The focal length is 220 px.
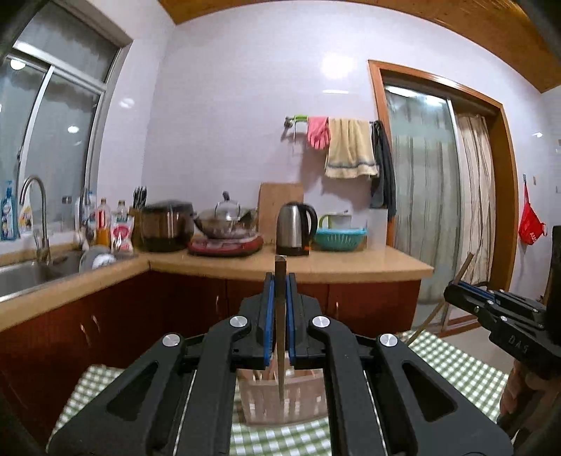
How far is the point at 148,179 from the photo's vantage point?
1.371 meters

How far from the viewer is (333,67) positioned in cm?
117.6

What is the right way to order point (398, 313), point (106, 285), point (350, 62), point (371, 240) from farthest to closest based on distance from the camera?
point (350, 62) > point (371, 240) > point (398, 313) > point (106, 285)

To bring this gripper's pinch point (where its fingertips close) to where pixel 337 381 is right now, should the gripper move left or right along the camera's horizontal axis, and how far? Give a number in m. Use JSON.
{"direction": "right", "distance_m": 0.016}

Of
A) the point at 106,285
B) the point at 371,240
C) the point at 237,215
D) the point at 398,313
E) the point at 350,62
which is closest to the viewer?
the point at 106,285

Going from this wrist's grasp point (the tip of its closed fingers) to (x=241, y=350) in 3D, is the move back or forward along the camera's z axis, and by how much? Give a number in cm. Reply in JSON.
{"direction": "back", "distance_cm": 6.5}

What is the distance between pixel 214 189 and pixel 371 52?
1.564m

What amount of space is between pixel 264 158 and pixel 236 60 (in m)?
0.860

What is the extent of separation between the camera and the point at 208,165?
4.303 feet

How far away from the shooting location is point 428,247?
4.708 feet

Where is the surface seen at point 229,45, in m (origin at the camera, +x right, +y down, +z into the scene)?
(-0.410, -1.449, 1.235)

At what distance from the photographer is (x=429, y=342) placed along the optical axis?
0.479 meters

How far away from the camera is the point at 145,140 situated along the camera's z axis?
136.0 centimetres

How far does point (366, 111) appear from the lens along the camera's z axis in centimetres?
117.4

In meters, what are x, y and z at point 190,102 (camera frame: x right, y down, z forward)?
(-0.660, -0.912, 1.298)

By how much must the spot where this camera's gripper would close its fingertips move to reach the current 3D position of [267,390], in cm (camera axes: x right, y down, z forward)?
(-1.9, 21.2, 12.7)

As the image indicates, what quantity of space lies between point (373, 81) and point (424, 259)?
4.563ft

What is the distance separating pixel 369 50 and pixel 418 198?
1.229 meters

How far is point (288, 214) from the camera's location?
93.3 centimetres

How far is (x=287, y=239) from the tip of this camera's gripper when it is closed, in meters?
0.801

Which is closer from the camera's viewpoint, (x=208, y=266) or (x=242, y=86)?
(x=208, y=266)

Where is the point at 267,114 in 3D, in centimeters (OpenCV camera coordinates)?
(-8.2, -71.7, 124.9)

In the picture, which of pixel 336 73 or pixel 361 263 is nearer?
pixel 361 263

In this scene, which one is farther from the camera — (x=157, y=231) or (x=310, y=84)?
(x=310, y=84)

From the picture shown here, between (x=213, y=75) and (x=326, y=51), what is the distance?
0.850m

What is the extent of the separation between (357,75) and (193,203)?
4.708 ft

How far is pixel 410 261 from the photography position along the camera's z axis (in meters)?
0.779
